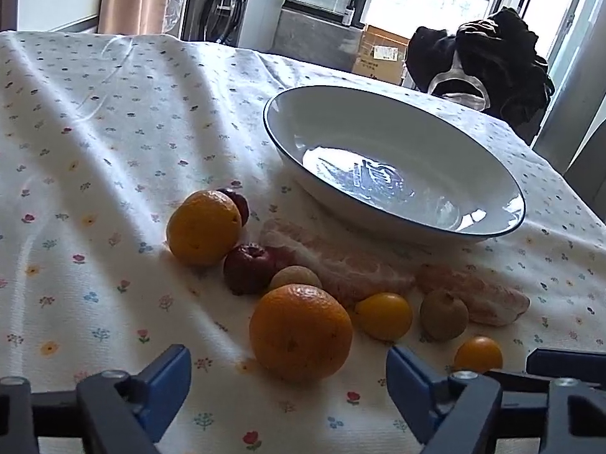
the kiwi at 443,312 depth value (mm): 233
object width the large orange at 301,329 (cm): 4.3
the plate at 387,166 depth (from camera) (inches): 14.7
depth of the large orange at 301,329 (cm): 18.5
